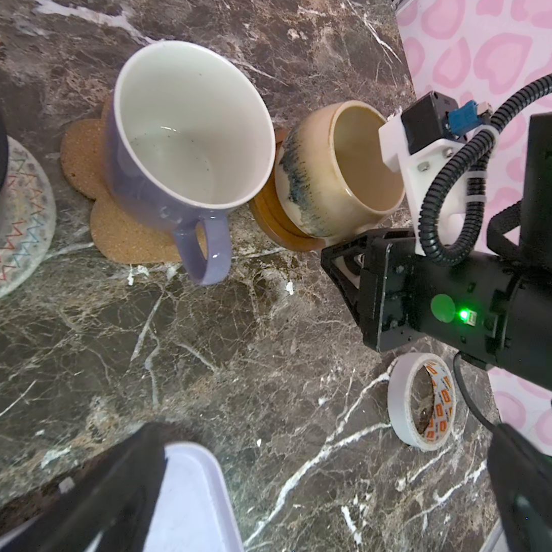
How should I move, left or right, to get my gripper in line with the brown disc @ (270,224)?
left
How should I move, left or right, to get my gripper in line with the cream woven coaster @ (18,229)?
left
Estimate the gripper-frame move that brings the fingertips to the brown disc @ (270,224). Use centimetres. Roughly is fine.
left: 4 cm; down: 3 cm; forward: 21 cm
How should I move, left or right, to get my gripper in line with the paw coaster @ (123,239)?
left
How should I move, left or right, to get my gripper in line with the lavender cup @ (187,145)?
left
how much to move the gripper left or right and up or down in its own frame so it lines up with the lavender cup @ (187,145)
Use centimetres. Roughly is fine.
left: 10 cm; up: 4 cm
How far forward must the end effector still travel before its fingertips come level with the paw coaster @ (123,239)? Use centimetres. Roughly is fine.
around 15 cm
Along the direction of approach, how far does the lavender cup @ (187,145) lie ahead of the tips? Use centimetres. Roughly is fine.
around 21 cm
